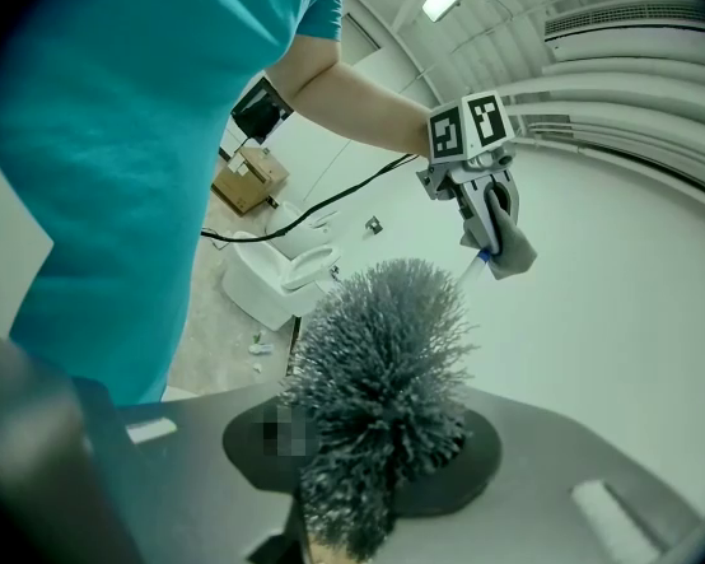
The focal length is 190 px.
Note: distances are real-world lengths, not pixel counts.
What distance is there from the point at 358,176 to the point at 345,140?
0.515m

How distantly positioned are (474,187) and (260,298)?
1419 mm

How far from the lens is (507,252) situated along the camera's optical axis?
0.196 metres

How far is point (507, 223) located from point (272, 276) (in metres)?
1.349

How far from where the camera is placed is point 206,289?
48.07 inches

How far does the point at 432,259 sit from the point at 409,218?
0.619 metres

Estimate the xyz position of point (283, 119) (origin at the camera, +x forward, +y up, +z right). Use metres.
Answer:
(2.076, 2.217, -1.002)

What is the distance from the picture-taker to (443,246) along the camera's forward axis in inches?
41.46

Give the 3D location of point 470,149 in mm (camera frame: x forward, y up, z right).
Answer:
(152, 138, 120)

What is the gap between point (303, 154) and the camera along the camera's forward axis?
7.544ft

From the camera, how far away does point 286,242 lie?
2055mm

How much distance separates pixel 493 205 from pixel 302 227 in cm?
203.6

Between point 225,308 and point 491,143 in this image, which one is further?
point 225,308

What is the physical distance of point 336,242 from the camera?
2.210 m

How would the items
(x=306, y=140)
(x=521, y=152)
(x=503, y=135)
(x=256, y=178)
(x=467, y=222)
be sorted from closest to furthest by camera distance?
(x=503, y=135) → (x=467, y=222) → (x=521, y=152) → (x=256, y=178) → (x=306, y=140)

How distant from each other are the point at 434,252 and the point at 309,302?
0.871 m

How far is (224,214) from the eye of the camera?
5.803 feet

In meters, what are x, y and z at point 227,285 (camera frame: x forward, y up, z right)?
(1.299, -0.034, -0.928)

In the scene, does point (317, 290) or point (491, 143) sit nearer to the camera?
point (491, 143)

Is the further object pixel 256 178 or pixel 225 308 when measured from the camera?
pixel 256 178

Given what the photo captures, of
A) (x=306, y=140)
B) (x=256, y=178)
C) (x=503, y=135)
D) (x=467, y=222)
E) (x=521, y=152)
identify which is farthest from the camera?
(x=306, y=140)

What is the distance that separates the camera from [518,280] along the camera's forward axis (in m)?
0.620

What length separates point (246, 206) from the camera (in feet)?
6.254
